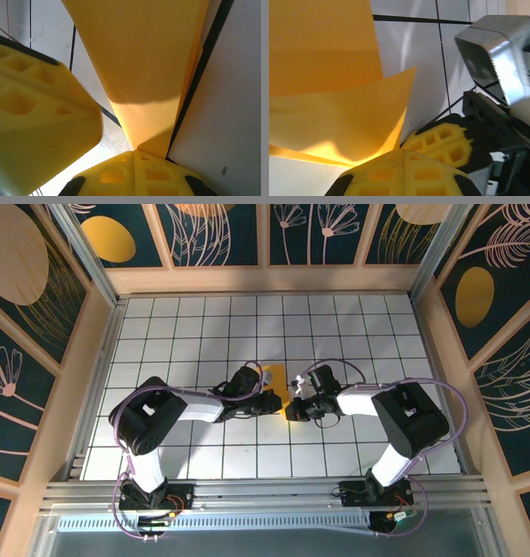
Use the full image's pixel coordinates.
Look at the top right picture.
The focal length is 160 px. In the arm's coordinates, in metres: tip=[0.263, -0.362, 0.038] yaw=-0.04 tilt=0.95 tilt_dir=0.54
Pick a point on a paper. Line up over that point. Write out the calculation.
Paper: at (322, 61)
Spot straight below the gripper: (375, 149)
Offset right in the image ≈ -0.033 m
Offset up in the image ≈ 0.055 m
Image right, in the arm's axes = (cos(yaw), sin(yaw)) = (cos(-0.04), sin(-0.04)) = (0.999, -0.040)
Image up, in the arm's axes = (-sin(yaw), cos(yaw)) = (0.040, 0.999)
Move = offset right · image right + offset up · image up = -0.033 · (0.999, -0.040) + 0.055 · (0.040, 0.999) = (-0.031, 0.056) m
New position = tip + move = (0.263, -0.362) + (-0.031, 0.056) = (0.232, -0.306) m
Length of the move = √((-0.031)² + 0.056²) = 0.064 m
Lined up to begin with (within 0.02 m)? 0.064 ≥ 0.02, so no
